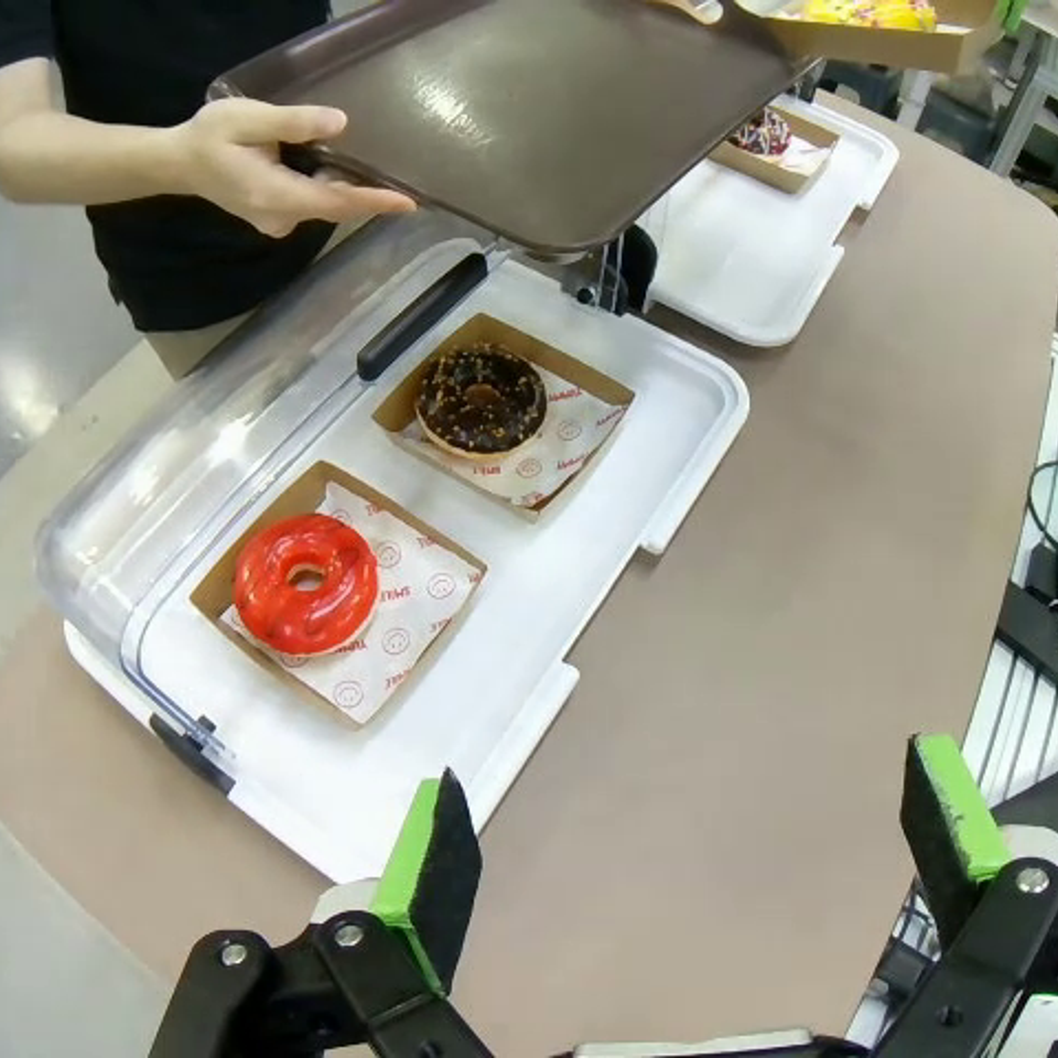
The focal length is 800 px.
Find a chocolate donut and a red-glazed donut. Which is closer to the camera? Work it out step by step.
Chocolate donut: pixel (479, 406), depth ≈ 54.7 cm
Red-glazed donut: pixel (294, 618), depth ≈ 44.1 cm
Comparison: 44.1 < 54.7
Answer: red-glazed donut
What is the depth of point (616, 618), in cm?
51.6
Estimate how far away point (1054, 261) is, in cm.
82.8
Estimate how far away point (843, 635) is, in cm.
53.3
